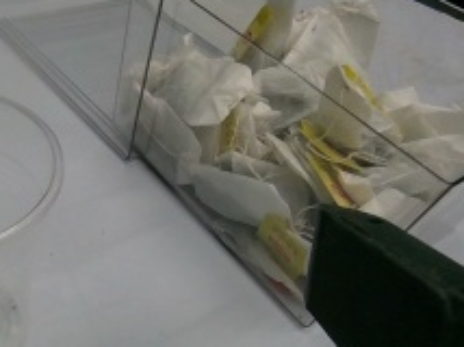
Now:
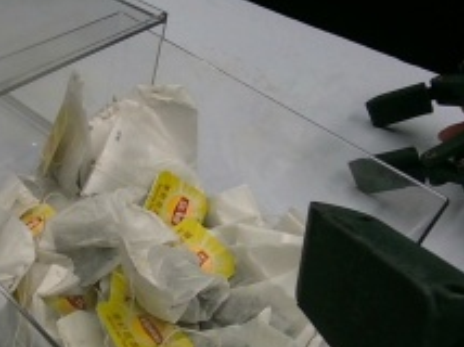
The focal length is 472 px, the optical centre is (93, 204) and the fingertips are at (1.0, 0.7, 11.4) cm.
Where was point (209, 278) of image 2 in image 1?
[389, 124]
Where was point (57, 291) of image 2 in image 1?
[264, 116]
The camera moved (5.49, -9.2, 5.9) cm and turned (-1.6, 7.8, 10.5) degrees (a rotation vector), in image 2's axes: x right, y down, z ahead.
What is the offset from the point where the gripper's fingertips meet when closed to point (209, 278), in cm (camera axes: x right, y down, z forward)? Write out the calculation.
Match in image 1: (389, 124)
Lens distortion: small
Corrected for the turn = (389, 124) rotated by (1.6, -7.8, -10.5) degrees = (289, 73)
Disparity in y = 73 − 278 = -205 px
Pixels from centre = 73 − 204 = -131 px
Depth = (focal length × move down − pixels from centre × move ahead) / disparity = (472 × (-9.2) − (-131) × 5.9) / (-205) = (-4342.4 − (-772.9)) / (-205) = -3569.5 / (-205) = 17.4 cm
Right of the camera = (x − centre x) × depth / focal length = (209 − 93) × 17.4 / 472 = 4.3 cm
Down from the camera = (y − centre y) × depth / focal length = (278 − 204) × 17.4 / 472 = 2.7 cm
From the fingertips = (right, down, depth) − fingertips = (4.3, 2.7, 17.4) − (1.0, 0.7, 11.4) = (3.3, 2.0, 6.0) cm
Between the fingers? no
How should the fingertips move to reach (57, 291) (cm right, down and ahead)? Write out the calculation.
Match in image 1: (264, 116)
Lens distortion: small
Corrected for the turn = (264, 116) rotated by (1.6, -7.8, -10.5) degrees = (176, 83)
Disparity in y = 83 − 291 = -208 px
Pixels from centre = 83 − 204 = -121 px
Depth = (focal length × move down − pixels from centre × move ahead) / disparity = (472 × (-9.2) − (-121) × 5.9) / (-208) = (-4342.4 − (-713.9)) / (-208) = -3628.5 / (-208) = 17.4 cm
Right of the camera = (x − centre x) × depth / focal length = (57 − 93) × 17.4 / 472 = -1.3 cm
Down from the camera = (y − centre y) × depth / focal length = (291 − 204) × 17.4 / 472 = 3.2 cm
From the fingertips = (right, down, depth) − fingertips = (-1.3, 3.2, 17.4) − (1.0, 0.7, 11.4) = (-2.3, 2.5, 6.0) cm
Between the fingers? no
